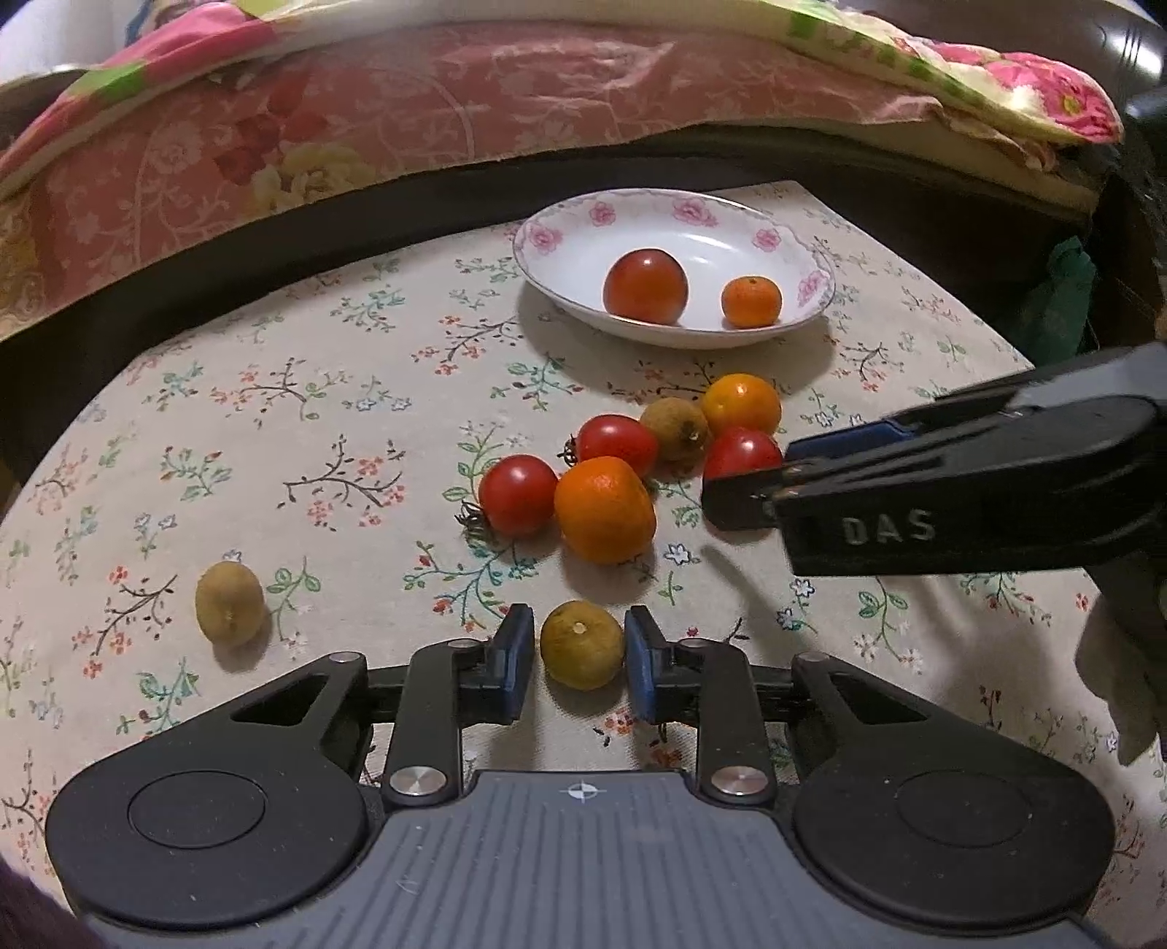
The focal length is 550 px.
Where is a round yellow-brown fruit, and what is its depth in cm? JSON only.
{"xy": [580, 644], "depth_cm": 15.0}
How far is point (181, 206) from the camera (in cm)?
25.7
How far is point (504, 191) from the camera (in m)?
0.353
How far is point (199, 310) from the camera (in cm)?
30.5
